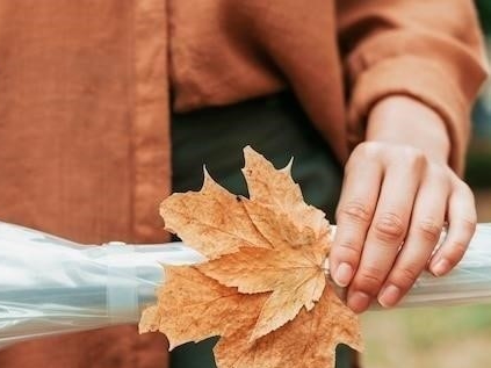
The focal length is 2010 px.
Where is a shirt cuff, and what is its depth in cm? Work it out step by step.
Position in the image: (414, 87)
Edge pixels: (355, 79), (469, 118)
Span in pixels = √((469 − 355)² + (118 − 79)²) = 120 px
Physical span ≈ 9.4 cm
Depth = focal length × physical span ÷ span in pixels = 2010 × 9.4 ÷ 120 = 157.4 cm
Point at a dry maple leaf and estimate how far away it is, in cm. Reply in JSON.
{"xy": [255, 287], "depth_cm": 132.4}
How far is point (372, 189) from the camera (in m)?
1.389
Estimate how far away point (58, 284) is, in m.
1.376
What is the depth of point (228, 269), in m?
1.321
